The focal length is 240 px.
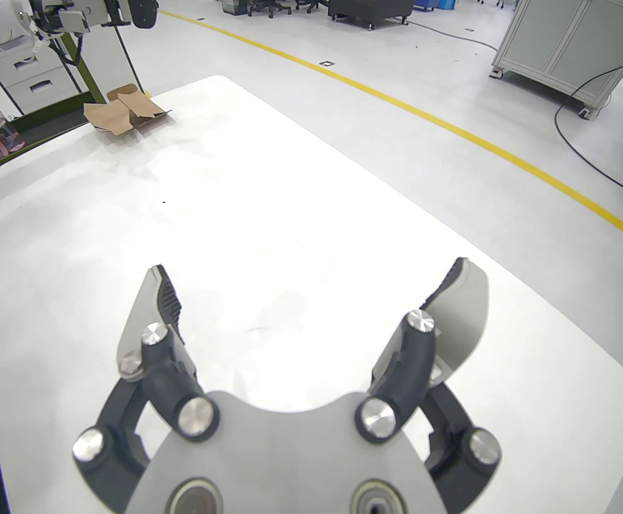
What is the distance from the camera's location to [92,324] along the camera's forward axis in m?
0.274

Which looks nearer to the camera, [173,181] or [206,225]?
[206,225]

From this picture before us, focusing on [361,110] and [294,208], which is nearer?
[294,208]

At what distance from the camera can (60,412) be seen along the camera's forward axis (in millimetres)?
225

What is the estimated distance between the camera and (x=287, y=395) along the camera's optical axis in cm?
24.2

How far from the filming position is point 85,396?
0.235 m

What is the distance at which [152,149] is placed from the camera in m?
0.438

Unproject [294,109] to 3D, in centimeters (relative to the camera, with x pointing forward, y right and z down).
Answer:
(171.4, -13.0, -109.9)

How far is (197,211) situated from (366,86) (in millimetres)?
2158

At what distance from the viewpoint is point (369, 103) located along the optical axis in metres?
1.803

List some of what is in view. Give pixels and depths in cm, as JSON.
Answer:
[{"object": "worktop", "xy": [287, 195], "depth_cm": 38.8}]

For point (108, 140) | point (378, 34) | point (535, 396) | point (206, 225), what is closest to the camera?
point (535, 396)

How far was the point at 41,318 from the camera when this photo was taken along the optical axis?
0.274 m

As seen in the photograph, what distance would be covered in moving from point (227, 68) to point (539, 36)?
8.578ft

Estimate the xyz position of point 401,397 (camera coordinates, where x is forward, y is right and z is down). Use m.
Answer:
(0.064, 0.024, 0.037)

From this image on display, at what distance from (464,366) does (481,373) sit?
0.061 ft

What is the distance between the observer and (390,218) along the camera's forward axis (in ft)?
1.197

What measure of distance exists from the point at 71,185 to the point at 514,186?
1901 millimetres
